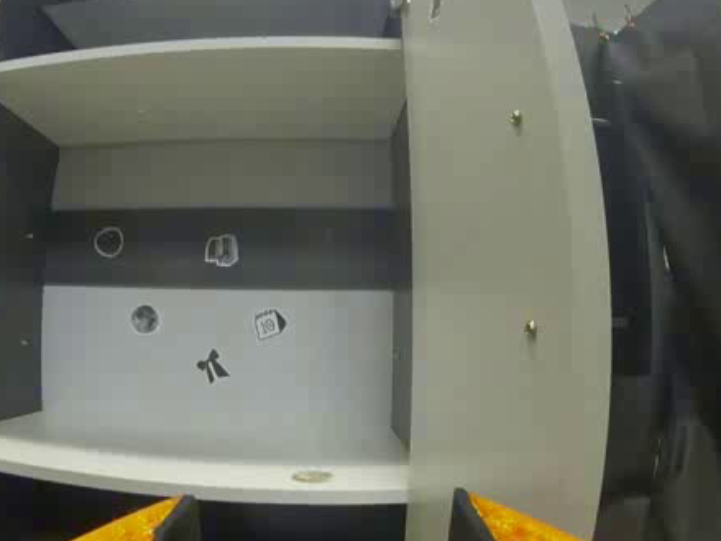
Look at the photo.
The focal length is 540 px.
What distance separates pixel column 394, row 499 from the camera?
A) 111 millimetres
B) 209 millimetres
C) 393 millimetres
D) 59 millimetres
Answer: C
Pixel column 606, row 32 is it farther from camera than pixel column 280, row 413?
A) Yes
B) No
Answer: A
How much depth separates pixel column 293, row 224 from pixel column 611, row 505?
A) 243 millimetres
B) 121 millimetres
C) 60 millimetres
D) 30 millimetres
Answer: A
